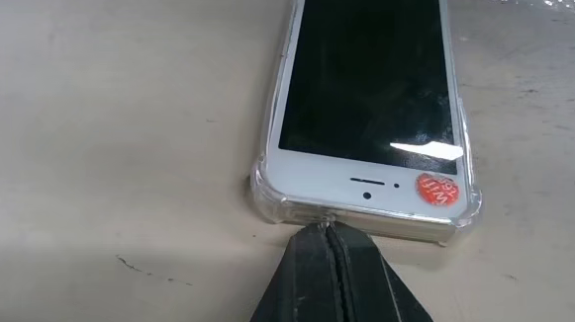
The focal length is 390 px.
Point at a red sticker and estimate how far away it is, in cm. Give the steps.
Pixel: (437, 190)
Endpoints: (416, 186), (458, 194)
Span in pixels = √((458 − 416)² + (194 − 186)²) = 43 px
Physical span ≈ 1.2 cm
Distance = focal length × physical span / span in pixels = 390 × 1.2 / 43 = 10.9 cm
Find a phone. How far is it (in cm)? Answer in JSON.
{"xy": [366, 150], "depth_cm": 11.2}
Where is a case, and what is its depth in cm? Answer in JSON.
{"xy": [279, 207], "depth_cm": 10.3}
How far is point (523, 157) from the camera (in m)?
0.125
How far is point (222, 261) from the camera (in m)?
0.101
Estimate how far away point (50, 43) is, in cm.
13.6
